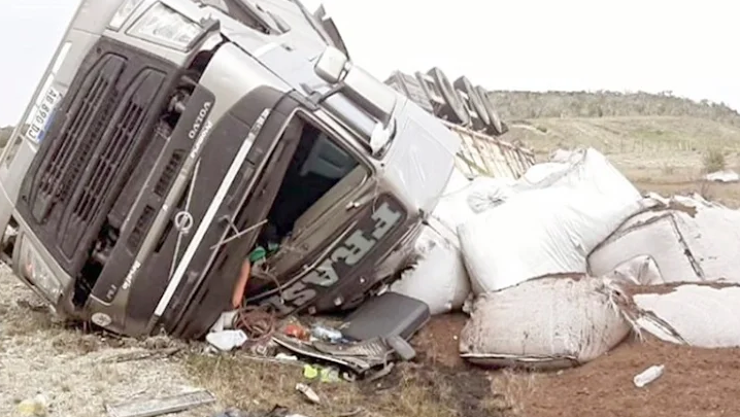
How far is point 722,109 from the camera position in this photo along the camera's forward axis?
137 ft

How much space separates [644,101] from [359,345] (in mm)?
37292

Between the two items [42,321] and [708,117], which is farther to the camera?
[708,117]

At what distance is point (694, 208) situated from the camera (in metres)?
6.11

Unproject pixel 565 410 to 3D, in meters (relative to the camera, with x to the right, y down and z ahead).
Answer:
(0.83, 0.86, 4.30)

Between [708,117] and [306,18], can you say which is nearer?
[306,18]

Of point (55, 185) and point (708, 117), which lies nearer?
point (55, 185)

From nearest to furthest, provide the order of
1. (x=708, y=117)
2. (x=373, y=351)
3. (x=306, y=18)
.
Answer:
1. (x=373, y=351)
2. (x=306, y=18)
3. (x=708, y=117)

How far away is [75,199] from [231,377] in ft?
4.20

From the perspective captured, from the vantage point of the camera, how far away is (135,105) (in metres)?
5.11

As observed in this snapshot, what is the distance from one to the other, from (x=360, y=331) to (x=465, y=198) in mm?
1953

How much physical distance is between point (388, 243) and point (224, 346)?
0.99 meters

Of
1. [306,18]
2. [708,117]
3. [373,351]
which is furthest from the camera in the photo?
[708,117]

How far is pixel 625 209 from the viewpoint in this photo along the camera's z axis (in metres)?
6.23

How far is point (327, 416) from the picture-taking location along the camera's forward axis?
4328mm

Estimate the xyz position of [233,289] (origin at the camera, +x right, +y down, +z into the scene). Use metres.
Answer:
(-0.70, 0.42, 5.19)

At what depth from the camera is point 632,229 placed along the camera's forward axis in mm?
6027

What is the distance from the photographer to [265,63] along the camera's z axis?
5.15 metres

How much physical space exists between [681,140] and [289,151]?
2560 cm

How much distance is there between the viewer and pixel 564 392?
4.49 m

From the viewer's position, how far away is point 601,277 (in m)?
5.64

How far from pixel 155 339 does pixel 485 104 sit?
30.4ft

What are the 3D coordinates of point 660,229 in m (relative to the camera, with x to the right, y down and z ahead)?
(1.69, 0.12, 5.88)
